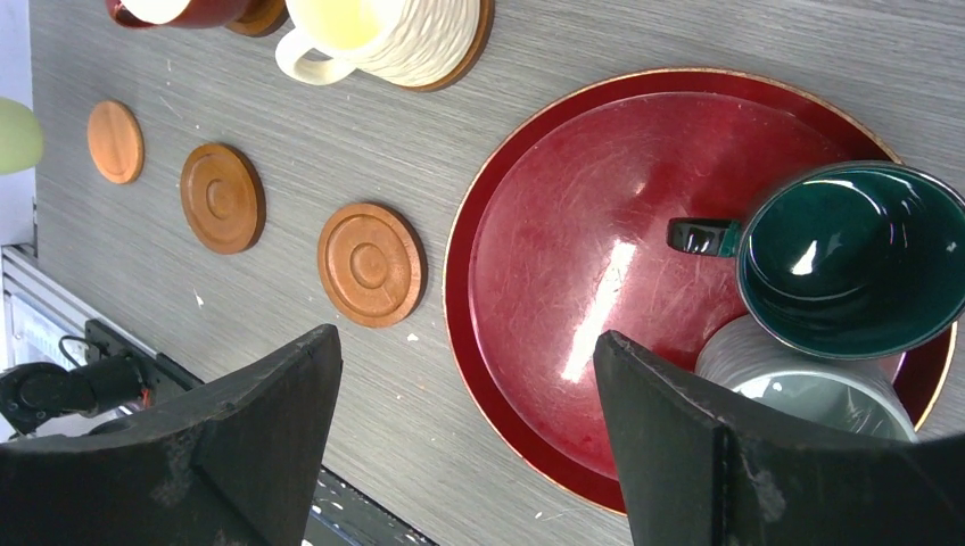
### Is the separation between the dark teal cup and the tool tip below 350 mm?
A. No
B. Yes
B.

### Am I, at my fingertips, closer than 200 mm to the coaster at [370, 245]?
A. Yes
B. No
B.

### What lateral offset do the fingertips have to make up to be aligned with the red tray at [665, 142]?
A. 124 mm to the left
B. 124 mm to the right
B.

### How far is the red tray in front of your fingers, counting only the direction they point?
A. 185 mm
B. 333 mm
A.

